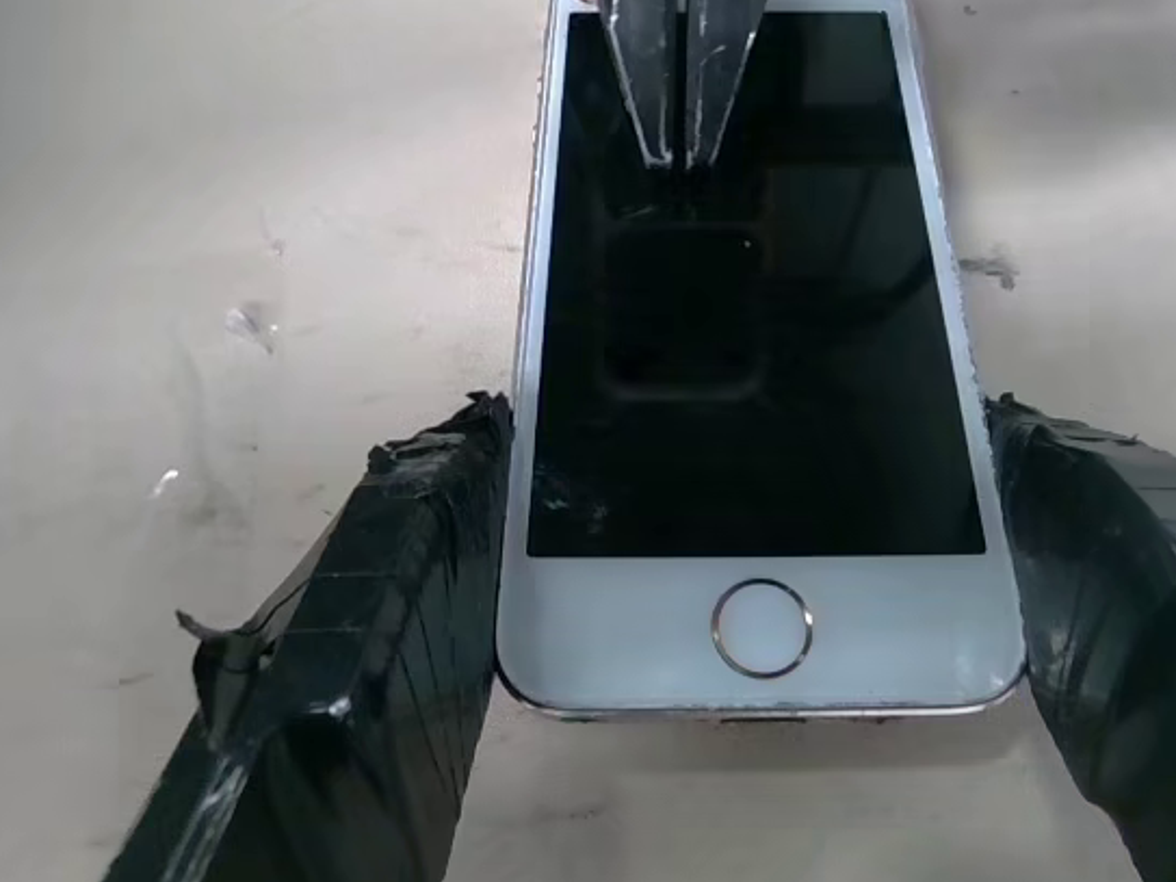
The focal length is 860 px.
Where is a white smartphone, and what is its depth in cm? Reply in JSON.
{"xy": [752, 516], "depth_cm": 9.3}
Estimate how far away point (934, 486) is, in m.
0.094
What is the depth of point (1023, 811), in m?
0.093
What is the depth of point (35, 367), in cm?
12.1
